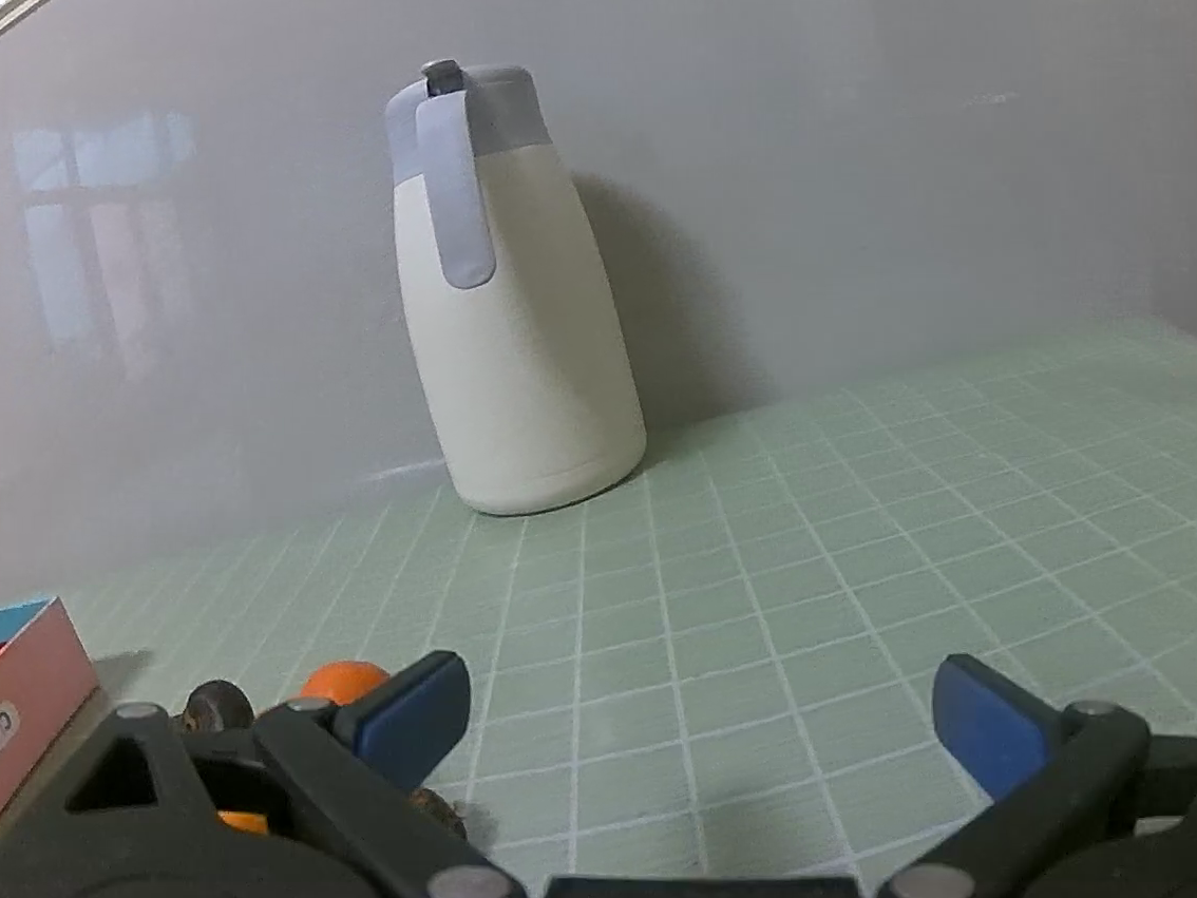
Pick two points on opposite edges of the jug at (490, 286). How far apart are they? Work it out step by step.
Actual size: about 12.3 cm
Edges: (403, 309), (602, 258)
Apparent size = sqrt((602 - 403)^2 + (309 - 258)^2) = 205 px
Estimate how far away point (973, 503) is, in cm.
35.8
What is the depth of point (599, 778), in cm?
23.7
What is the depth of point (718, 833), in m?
0.203
